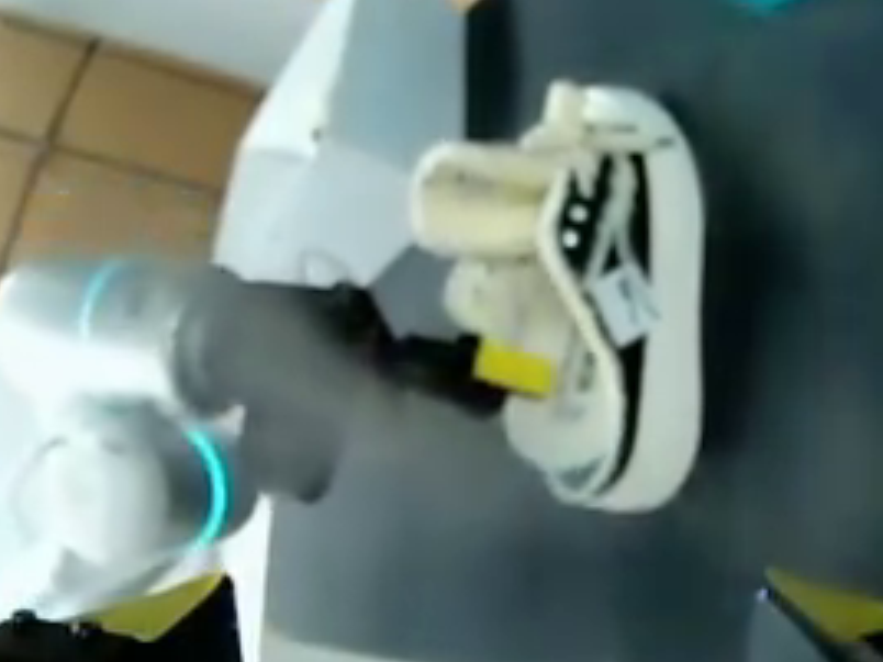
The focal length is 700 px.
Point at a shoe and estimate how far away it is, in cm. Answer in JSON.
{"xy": [614, 268], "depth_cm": 34.6}
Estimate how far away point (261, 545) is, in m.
1.224
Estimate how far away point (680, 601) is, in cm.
32.1
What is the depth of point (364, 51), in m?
0.617
